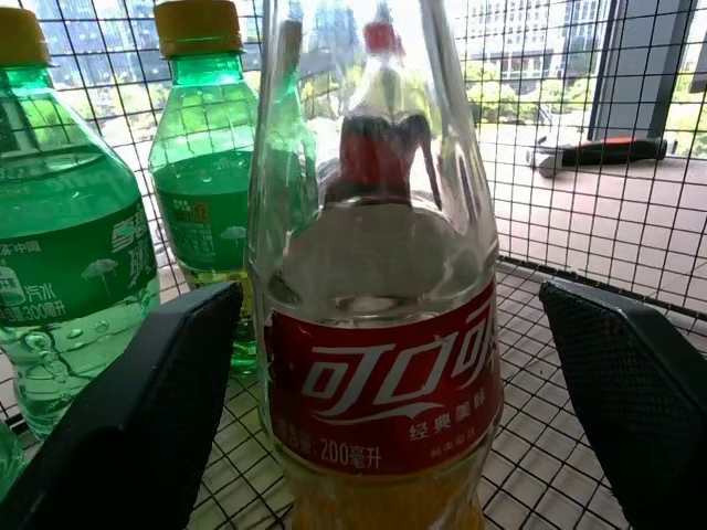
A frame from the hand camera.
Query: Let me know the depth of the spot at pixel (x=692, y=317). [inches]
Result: Its depth is about 9.3 in.
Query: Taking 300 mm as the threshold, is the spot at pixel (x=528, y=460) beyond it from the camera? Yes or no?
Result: no
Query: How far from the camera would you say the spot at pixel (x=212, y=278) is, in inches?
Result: About 6.9 in from the camera.
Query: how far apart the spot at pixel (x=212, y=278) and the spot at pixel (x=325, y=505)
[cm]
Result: I get 11.2 cm.
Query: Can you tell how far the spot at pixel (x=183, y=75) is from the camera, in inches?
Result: Looks like 6.3 in.
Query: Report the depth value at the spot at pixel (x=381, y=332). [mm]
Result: Looks like 71 mm.
